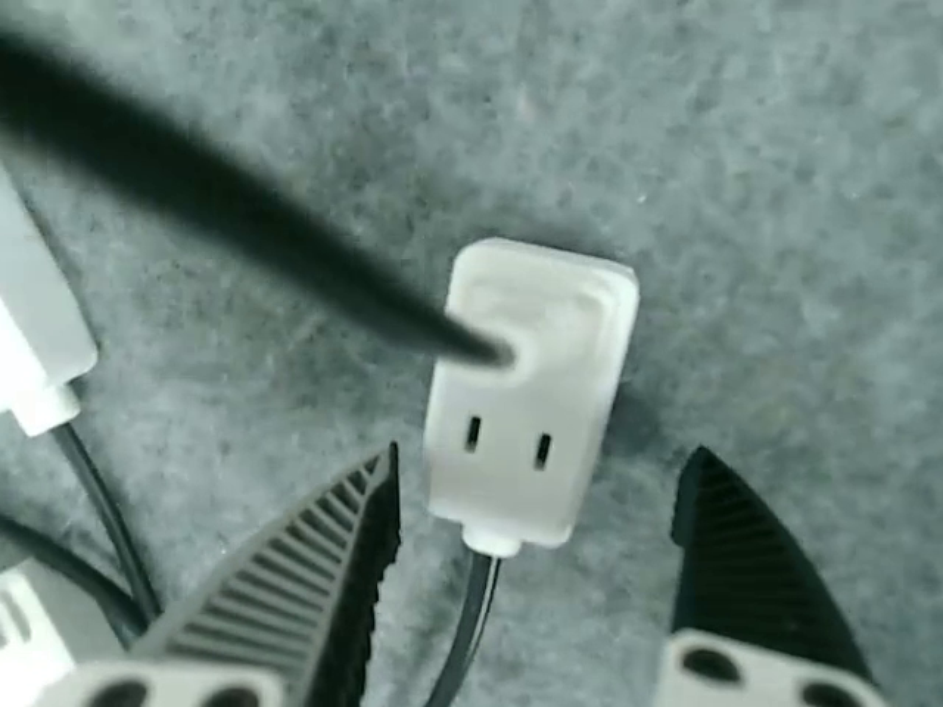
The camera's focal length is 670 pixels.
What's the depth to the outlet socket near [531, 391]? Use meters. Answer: 0.107 m.
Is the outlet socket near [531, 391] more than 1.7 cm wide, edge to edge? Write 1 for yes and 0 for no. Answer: 1
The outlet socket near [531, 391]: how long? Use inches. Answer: 2.1 in.
